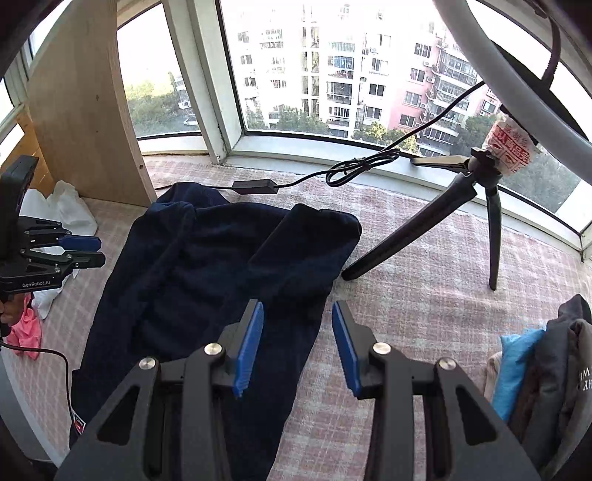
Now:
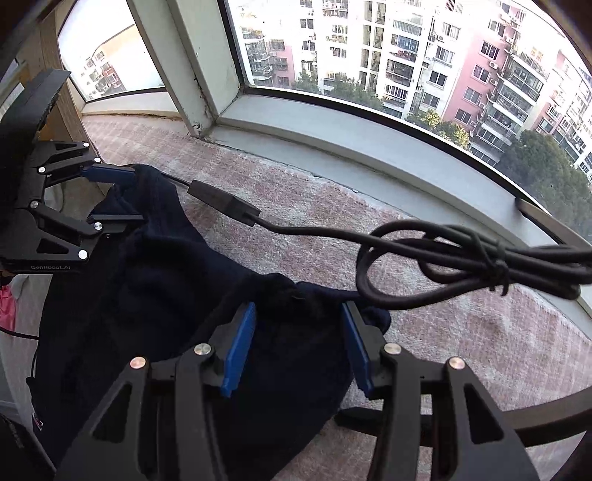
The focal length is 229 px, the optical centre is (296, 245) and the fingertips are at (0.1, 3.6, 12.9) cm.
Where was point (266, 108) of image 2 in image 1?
[260, 143]
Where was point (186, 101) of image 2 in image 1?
[212, 140]
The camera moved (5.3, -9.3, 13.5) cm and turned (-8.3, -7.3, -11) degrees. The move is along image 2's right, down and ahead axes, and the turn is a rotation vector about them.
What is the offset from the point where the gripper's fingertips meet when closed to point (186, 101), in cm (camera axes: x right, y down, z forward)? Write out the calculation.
Same point in image 1: (212, 140)
Lens distortion: too large to triangulate
Depth ≈ 17.7 cm
Right of the camera ≈ -11.1 cm
Down from the camera ≈ -14.6 cm
Offset = (right, down, depth) - fingertips = (-11.1, -14.6, 17.7) - (0.1, 3.6, 12.9) = (-11.2, -18.2, 4.8) cm
Is that point where the fingertips would close? no
